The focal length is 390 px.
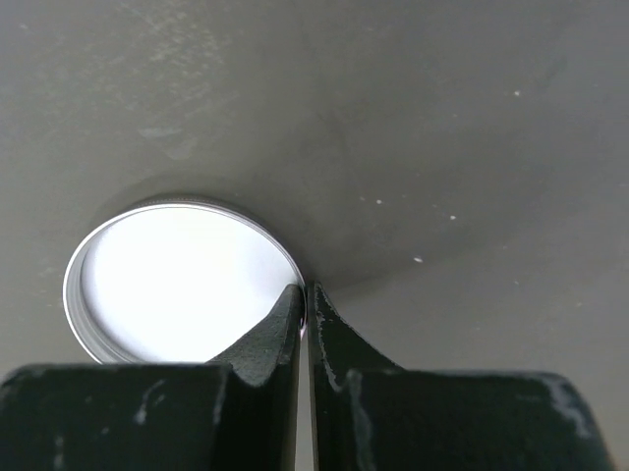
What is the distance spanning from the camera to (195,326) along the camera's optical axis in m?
0.15

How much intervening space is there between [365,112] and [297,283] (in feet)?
0.22

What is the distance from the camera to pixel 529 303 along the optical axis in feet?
0.54

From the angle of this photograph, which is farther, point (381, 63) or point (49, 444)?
point (381, 63)

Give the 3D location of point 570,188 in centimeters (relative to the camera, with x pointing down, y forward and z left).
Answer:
(-1.9, 14.1, -9.5)

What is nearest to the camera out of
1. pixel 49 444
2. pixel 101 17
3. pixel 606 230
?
pixel 49 444

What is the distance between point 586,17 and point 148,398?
0.15 m

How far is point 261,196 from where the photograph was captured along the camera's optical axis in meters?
0.13

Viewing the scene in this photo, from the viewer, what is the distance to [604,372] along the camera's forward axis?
189 millimetres

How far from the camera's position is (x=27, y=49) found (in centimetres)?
10.8

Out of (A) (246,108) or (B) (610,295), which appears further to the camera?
(B) (610,295)

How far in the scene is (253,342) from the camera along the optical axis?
0.09m

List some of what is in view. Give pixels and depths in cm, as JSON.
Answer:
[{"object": "white jar lid", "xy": [182, 280], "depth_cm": 14.2}]

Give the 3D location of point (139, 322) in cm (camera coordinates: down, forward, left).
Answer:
(3.3, 14.9, 6.8)

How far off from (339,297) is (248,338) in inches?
2.70

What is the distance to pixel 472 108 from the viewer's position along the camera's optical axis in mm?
125

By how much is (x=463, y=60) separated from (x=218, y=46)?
74 millimetres

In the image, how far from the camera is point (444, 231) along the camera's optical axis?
5.72 inches
